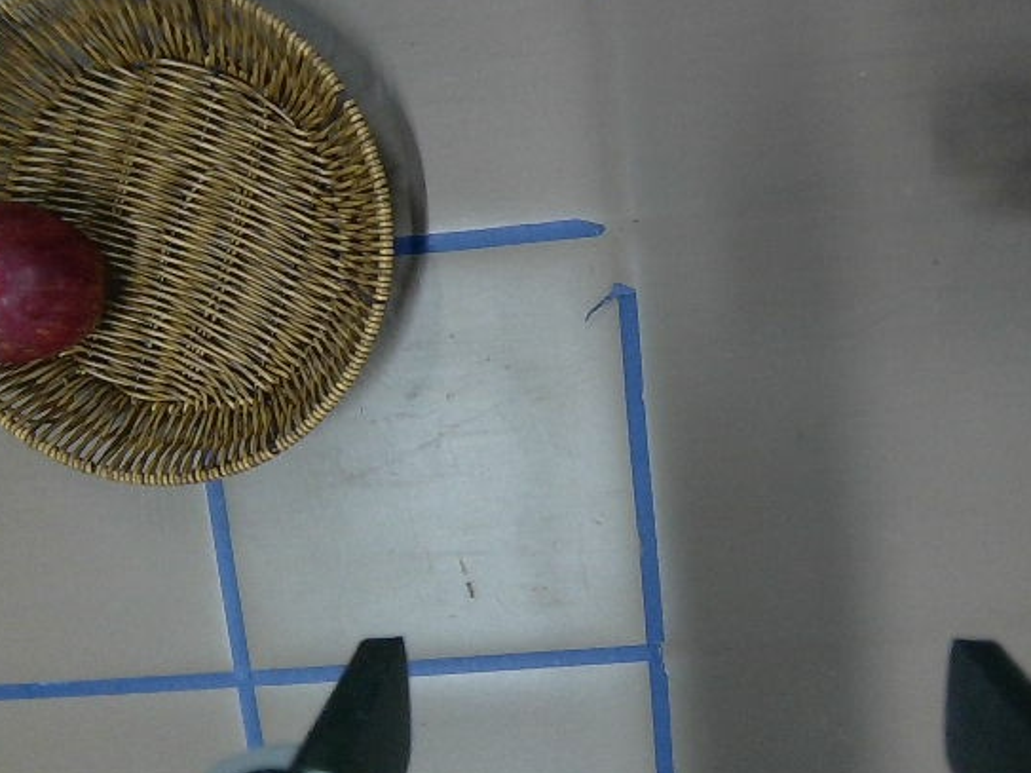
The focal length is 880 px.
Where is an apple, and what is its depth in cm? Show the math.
Position in the image: (38, 270)
Endpoints: (39, 207), (39, 358)
Size in the image = 358 − 207 = 151 px
Actual size ≈ 7.3 cm
Distance = focal length × actual size ÷ size in the image = 880 × 7.3 ÷ 151 = 42.5 cm
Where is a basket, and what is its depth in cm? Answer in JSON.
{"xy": [152, 109], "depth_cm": 45.1}
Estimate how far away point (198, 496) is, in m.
0.490
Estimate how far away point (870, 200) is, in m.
0.450
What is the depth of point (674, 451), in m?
0.475
